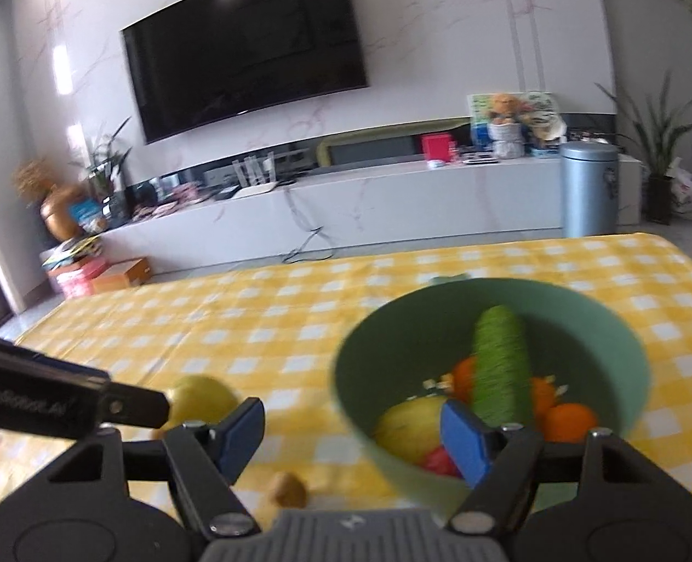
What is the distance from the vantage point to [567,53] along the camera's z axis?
1507 millimetres

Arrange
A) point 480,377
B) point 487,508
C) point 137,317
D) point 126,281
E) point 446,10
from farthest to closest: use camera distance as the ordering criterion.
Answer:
point 126,281
point 446,10
point 137,317
point 480,377
point 487,508

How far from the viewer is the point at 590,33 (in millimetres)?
1429

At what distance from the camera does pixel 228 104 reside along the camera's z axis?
70.79 inches

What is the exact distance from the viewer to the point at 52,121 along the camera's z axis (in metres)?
2.045

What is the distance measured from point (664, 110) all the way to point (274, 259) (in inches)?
78.94

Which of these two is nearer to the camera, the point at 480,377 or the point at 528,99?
the point at 480,377

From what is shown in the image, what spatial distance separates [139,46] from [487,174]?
184.0cm

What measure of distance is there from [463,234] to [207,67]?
1.445m

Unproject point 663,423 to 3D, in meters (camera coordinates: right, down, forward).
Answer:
(0.235, 0.101, 0.223)

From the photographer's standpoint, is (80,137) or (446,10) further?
(80,137)

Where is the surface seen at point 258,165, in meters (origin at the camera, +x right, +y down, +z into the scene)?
(-0.431, -0.578, 1.958)

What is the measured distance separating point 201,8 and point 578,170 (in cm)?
182.2

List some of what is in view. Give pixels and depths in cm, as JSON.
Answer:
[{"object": "yellow-green fruit", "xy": [201, 397], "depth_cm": 28.9}, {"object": "cucumber", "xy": [500, 367], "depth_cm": 22.3}, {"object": "metal bin", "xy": [589, 188], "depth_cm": 132.1}, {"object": "white TV bench", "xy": [388, 202], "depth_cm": 173.2}, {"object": "green bowl", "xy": [360, 356], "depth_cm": 28.0}]

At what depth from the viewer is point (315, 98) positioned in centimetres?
181.5

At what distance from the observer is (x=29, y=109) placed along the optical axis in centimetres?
202.2

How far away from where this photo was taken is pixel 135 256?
6.777ft

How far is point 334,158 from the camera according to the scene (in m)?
1.950
